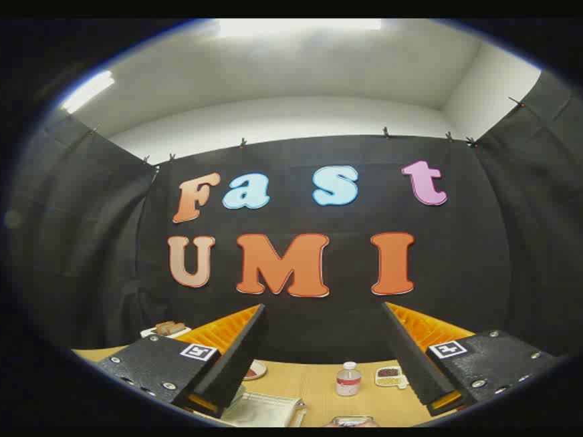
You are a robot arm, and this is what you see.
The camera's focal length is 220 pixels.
How far off is the wooden table at [312, 387] from whoever took this picture?
19.5 inches

Could you estimate how far the white cap at [349, 366] is from the camera?
15.1 inches

need distance the wooden table at [312, 387] to the white cap at [349, 366]
10.4 inches

I'd like to know the distance between point [333, 316] and point [492, 164].
41.7 inches

Any idea how far point [392, 369] is from point [277, 114]?
78.5 inches

Does point [188, 282] fall at a range of less than 20 inches from the camera?
nope

